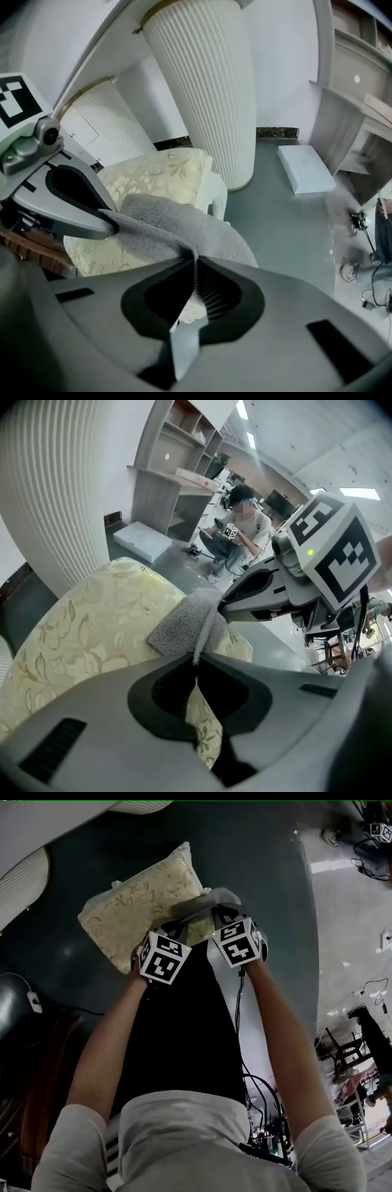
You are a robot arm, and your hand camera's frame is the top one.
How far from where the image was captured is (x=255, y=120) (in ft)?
1.15

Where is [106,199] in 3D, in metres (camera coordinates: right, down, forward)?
(-0.103, 0.005, 0.114)

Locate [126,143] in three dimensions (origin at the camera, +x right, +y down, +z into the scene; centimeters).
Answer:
(-43.0, -33.3, 62.0)

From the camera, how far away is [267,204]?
1.714 feet

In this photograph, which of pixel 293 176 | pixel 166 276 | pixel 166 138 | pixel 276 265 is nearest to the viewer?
pixel 166 276

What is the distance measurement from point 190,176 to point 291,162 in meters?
0.69

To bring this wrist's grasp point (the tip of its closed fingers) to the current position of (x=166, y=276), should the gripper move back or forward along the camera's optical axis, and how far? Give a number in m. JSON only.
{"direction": "back", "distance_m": 0.044}

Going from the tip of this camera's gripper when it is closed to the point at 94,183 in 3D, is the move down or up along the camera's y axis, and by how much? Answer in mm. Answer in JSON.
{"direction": "up", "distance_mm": 70}

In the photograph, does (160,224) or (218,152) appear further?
(218,152)

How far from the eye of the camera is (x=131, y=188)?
16.4 cm

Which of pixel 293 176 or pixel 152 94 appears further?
pixel 152 94

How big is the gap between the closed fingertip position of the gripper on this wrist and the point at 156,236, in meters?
0.04

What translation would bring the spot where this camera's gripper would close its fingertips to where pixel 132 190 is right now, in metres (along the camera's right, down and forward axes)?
(-0.089, -0.064, 0.056)

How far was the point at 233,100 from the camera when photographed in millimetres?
267

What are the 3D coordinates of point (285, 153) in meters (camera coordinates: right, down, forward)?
(0.542, -0.260, 0.581)

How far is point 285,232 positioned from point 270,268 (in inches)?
6.76

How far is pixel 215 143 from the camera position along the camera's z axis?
1.332 ft

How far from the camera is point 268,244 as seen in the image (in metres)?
0.43

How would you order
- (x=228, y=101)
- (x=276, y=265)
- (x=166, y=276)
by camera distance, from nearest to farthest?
1. (x=166, y=276)
2. (x=228, y=101)
3. (x=276, y=265)

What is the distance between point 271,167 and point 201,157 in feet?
2.12

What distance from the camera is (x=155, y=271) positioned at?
0.220 ft

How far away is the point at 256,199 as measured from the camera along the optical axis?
1.811 feet

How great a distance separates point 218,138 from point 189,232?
1.214ft

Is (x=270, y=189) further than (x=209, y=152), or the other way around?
(x=270, y=189)

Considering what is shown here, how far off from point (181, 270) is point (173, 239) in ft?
0.12

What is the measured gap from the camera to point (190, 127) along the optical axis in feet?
1.32

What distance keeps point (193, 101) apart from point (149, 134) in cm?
84.3
